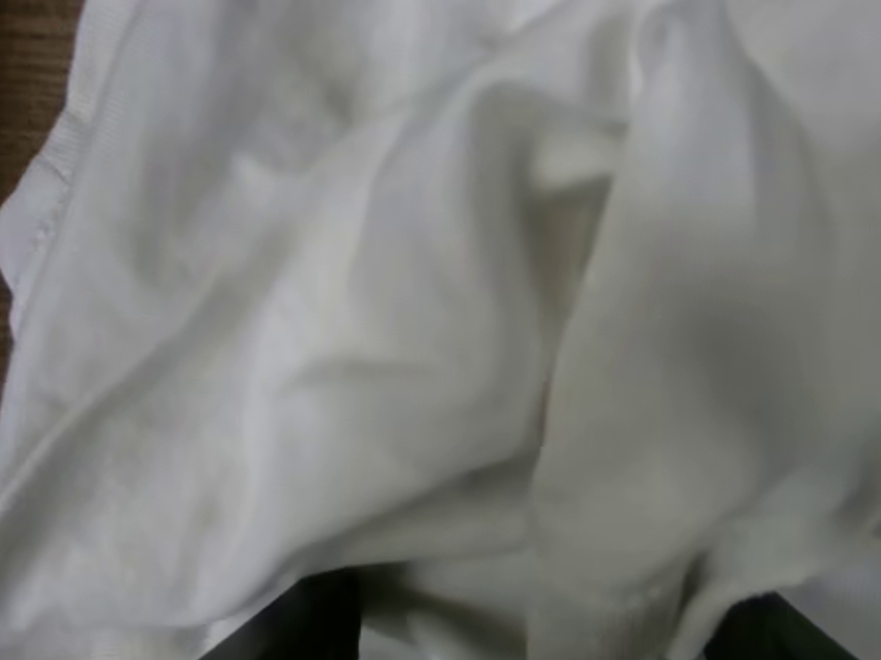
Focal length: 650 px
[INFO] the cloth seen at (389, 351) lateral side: left
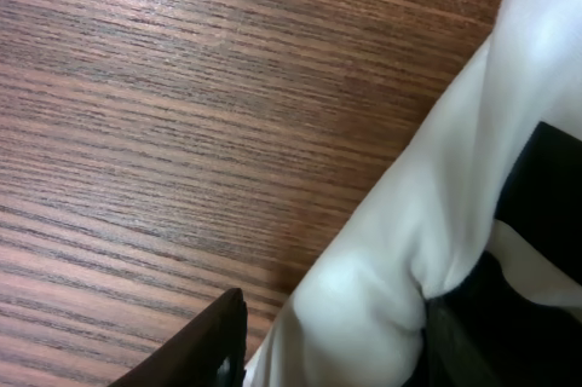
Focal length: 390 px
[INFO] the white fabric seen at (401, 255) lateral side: right
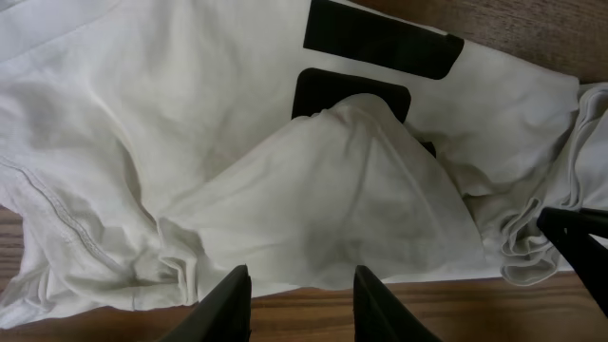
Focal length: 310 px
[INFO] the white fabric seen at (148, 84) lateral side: left
